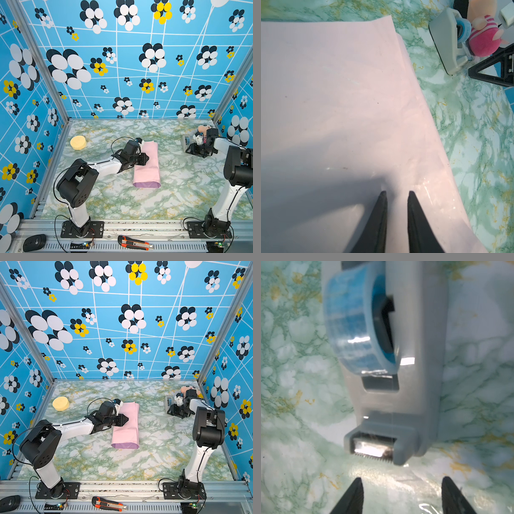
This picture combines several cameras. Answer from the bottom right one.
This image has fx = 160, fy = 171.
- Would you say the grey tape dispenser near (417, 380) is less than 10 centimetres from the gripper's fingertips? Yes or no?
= Yes.
